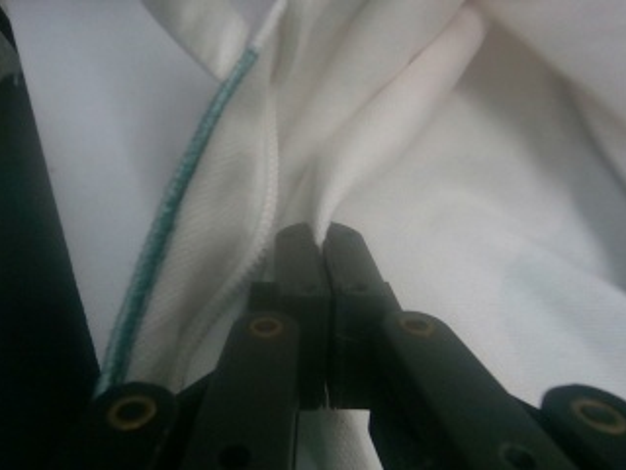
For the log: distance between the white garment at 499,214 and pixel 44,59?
Measured point to point, the white garment at 499,214 and pixel 44,59 are 209 millimetres apart.
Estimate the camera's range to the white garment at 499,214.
In this image, the depth of the white garment at 499,214 is roughly 180 millimetres.
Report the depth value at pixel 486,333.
The photo places pixel 486,333 at a depth of 157 millimetres.
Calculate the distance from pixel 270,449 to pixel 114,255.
The direct distance between pixel 270,449 and pixel 114,255 works out to 127 millimetres.
